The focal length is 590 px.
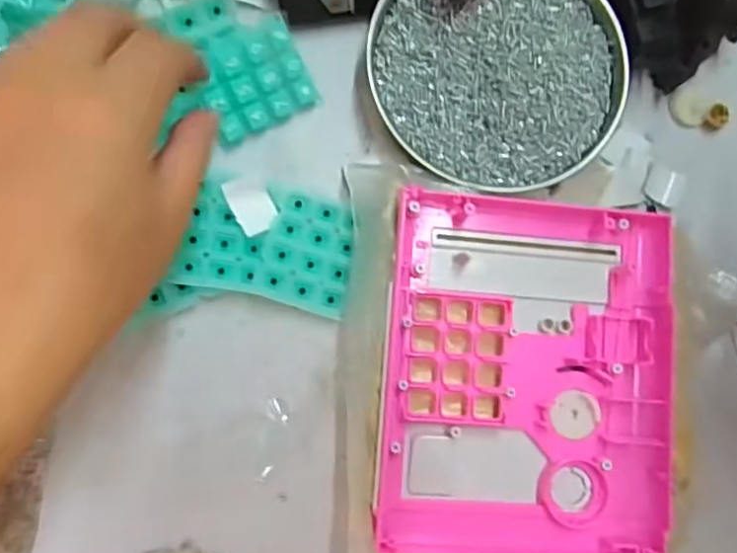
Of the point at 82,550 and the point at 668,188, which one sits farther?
the point at 668,188

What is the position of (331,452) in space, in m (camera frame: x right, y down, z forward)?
(-0.019, 0.089, 0.299)

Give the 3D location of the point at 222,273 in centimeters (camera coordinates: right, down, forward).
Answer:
(-7.2, -0.2, 29.2)

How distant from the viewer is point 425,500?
0.271m

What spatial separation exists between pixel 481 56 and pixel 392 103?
0.188ft

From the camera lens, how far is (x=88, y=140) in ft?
0.602

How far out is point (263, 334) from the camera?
304 millimetres

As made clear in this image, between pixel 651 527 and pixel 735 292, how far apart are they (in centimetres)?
13.3

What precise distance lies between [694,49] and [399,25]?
16.2 centimetres

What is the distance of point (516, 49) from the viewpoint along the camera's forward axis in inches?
12.37

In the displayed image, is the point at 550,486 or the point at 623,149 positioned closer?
the point at 550,486

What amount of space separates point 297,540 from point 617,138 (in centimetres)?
27.3

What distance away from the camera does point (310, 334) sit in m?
0.304

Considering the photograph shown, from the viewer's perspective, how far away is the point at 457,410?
0.281 meters

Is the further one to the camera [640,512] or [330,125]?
[330,125]

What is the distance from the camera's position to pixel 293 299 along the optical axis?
299 millimetres

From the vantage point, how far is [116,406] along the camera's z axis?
297 mm

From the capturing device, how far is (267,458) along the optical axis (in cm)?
30.0

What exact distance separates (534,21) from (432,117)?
0.075 metres

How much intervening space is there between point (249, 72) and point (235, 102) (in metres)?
0.016

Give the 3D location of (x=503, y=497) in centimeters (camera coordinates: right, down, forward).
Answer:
(6.4, 10.4, 27.7)
